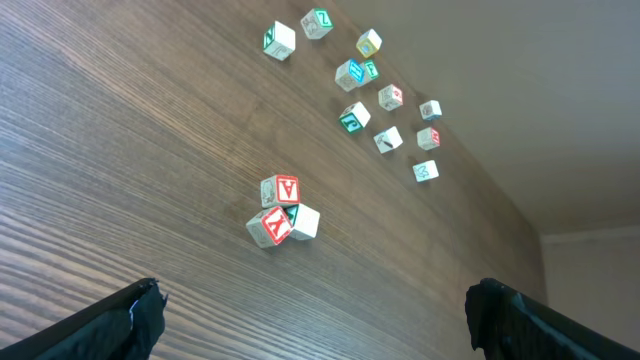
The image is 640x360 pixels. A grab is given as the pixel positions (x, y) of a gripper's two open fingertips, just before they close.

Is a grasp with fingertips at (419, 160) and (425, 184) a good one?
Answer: Yes

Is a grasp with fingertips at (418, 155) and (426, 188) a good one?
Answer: Yes

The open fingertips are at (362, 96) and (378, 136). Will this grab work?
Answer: No

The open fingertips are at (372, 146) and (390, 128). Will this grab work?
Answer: Yes

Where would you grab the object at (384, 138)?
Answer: [[377, 121], [392, 160]]

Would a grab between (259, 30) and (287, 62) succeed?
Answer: Yes

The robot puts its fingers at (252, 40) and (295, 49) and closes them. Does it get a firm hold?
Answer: Yes

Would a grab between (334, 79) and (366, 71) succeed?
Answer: Yes

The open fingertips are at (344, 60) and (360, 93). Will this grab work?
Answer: Yes

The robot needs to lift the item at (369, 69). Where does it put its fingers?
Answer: [[340, 55], [363, 95]]

